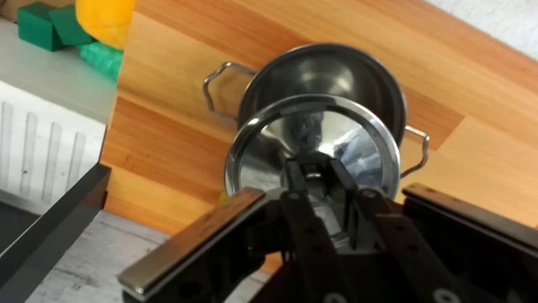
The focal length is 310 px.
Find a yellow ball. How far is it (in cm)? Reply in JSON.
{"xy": [103, 15], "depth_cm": 23.0}
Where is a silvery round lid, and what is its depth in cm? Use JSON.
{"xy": [307, 124], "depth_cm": 17.1}
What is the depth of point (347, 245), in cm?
13.4
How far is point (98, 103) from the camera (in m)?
0.25
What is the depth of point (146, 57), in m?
0.21
